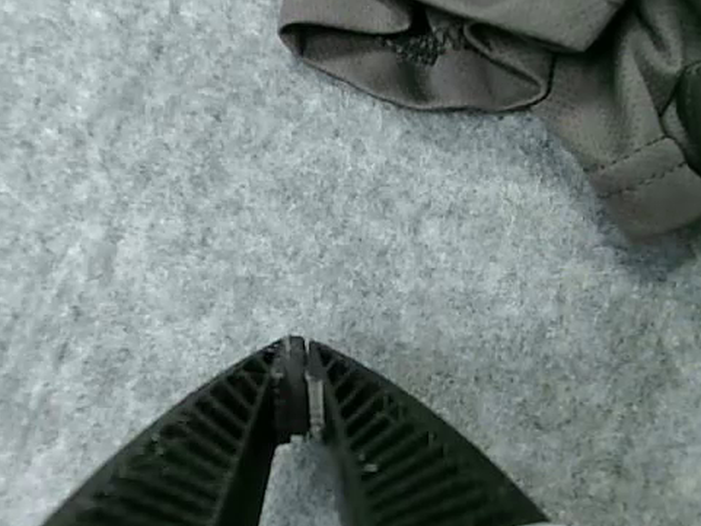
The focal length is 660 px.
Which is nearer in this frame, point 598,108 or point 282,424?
point 282,424

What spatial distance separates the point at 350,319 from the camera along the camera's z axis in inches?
5.75

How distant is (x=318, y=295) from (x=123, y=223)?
0.153 ft

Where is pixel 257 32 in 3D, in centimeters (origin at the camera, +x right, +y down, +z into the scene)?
(-2.2, -5.4, 15.3)

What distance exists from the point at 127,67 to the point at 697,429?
5.90 inches

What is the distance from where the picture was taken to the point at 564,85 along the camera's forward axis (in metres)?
0.15

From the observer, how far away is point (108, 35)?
152 millimetres

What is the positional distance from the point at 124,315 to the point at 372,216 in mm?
59

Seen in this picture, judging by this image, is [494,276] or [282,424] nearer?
[282,424]

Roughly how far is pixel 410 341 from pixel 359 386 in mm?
35

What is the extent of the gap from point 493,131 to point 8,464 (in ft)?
0.42

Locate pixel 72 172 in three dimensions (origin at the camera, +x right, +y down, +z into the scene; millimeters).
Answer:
(-63, -20, 148)

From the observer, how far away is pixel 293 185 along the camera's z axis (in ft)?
0.49

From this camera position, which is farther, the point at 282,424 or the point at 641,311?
the point at 641,311

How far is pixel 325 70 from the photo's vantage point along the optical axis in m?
0.15

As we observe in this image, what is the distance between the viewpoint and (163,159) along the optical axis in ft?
0.49

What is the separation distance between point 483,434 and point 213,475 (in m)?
0.07

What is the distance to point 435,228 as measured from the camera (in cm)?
14.9

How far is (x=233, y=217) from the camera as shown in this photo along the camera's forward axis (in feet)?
0.49

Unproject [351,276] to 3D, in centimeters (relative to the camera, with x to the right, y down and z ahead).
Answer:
(0.0, 0.3, 14.7)

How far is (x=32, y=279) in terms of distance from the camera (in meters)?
0.15
